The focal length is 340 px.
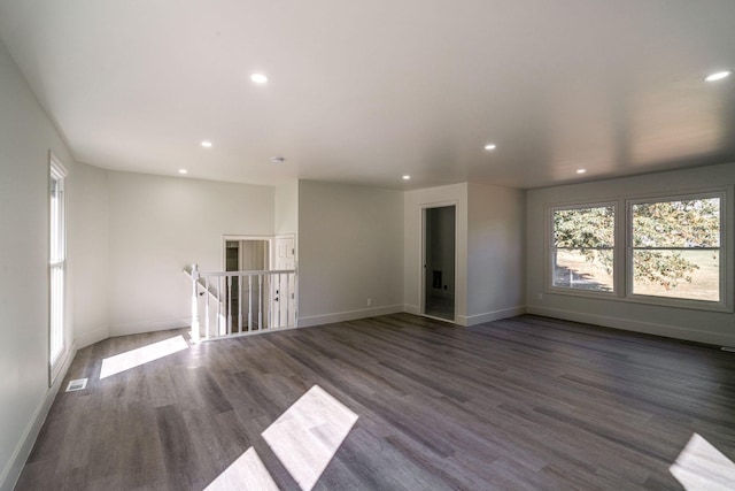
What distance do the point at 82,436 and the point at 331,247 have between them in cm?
415

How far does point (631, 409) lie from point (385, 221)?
4783 mm

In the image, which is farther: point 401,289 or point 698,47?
point 401,289

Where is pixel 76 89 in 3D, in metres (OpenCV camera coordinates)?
(-2.13, -1.14, 2.49)

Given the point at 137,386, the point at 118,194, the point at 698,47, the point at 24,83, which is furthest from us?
the point at 118,194

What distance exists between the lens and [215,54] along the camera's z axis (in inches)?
79.2

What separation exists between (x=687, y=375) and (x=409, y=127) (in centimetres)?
407

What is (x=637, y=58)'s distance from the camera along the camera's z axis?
2.03 m

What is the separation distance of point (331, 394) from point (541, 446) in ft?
5.89

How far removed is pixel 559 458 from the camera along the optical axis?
2.31 m

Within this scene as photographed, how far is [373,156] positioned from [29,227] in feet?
10.9

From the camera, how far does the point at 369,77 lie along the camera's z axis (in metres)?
2.29

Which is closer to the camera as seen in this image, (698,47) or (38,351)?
(698,47)

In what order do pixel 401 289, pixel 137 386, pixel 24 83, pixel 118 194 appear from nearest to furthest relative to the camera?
pixel 24 83, pixel 137 386, pixel 118 194, pixel 401 289

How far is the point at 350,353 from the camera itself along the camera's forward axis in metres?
4.50

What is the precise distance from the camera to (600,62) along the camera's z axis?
208 centimetres

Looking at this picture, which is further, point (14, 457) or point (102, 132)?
point (102, 132)

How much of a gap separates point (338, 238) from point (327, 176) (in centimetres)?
120

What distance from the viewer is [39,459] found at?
2.27 m

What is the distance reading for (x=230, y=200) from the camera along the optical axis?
6.32 meters

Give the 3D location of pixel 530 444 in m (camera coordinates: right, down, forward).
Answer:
(1.18, 1.44, 2.47)

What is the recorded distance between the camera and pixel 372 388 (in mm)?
3426

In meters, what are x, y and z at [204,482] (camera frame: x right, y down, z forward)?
(-0.98, 1.42, 2.05)
